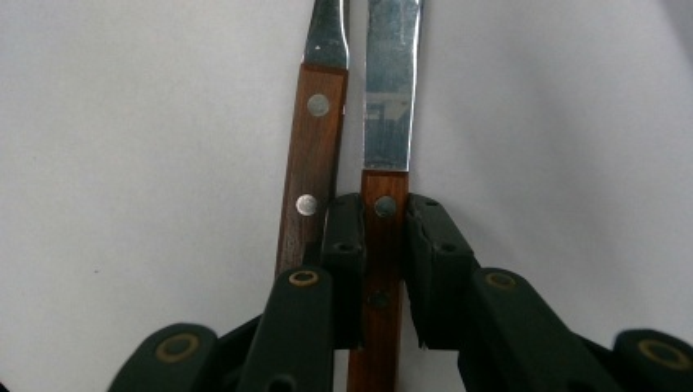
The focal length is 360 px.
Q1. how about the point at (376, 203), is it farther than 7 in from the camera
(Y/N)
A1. N

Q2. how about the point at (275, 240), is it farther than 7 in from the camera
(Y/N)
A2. N

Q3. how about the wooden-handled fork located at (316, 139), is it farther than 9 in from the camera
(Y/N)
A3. N

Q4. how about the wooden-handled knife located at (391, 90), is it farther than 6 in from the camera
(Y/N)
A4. N

